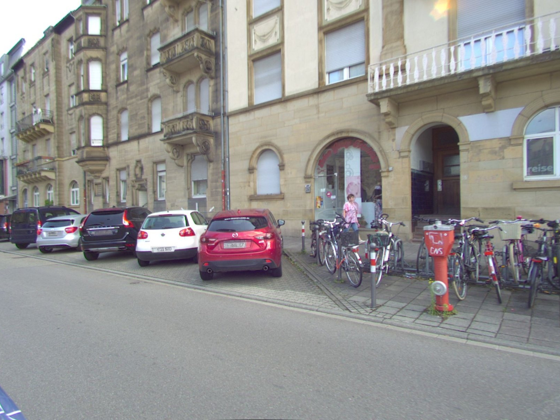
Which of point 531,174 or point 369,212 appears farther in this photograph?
point 369,212

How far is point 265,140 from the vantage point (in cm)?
1436

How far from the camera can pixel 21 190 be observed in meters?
33.5

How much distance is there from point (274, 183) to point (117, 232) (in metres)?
6.33

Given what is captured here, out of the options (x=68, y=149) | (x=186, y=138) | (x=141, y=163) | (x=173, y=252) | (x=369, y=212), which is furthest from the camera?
(x=68, y=149)

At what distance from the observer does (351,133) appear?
1203 cm

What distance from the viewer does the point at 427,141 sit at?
41.4ft

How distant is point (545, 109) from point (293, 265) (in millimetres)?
7436

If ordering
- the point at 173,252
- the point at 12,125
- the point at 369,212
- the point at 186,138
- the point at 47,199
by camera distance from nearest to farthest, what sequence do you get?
the point at 173,252
the point at 369,212
the point at 186,138
the point at 47,199
the point at 12,125

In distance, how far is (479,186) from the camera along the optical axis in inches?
386

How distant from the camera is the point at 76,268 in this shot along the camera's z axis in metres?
10.00

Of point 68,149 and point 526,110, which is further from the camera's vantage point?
point 68,149

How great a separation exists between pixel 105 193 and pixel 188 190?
9.24m

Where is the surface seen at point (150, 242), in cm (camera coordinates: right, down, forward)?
(-340, 84, 898)

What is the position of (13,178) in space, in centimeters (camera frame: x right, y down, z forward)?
(-2887, -331, 3630)

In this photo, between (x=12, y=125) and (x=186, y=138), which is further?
(x=12, y=125)

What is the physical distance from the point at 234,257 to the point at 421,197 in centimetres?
917

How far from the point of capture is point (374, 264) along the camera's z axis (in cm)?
623

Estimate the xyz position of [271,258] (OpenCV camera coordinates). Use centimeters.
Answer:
(-17, 94, 689)

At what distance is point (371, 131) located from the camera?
38.2 ft

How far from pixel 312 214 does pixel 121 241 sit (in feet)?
21.8

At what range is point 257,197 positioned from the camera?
14519 mm

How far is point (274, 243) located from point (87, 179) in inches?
884
